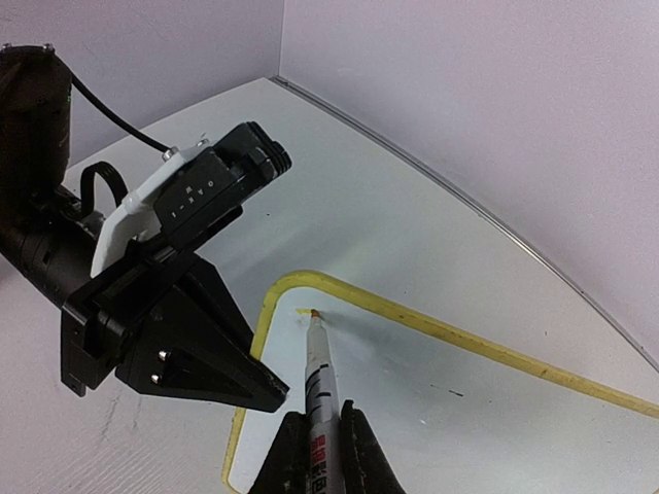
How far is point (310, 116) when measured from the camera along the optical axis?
0.565m

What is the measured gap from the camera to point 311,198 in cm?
45.4

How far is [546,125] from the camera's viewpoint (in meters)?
0.376

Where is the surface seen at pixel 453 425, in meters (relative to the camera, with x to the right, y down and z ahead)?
(0.064, 0.087, 0.150)

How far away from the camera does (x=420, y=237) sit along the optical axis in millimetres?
438

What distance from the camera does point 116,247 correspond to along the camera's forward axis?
5.27 inches

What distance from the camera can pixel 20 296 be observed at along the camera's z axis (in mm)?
311

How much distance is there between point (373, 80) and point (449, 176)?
200mm

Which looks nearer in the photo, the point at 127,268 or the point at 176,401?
the point at 127,268

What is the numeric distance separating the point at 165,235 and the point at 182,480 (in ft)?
0.793

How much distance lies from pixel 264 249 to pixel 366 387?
0.865 feet

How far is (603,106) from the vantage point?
304 mm

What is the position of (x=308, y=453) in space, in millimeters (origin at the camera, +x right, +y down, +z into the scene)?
(-3, 50, 76)

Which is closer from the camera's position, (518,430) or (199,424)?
(518,430)

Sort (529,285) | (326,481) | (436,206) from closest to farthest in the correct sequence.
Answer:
(326,481)
(529,285)
(436,206)

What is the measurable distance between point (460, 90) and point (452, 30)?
86 millimetres

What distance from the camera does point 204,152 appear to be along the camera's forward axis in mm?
119
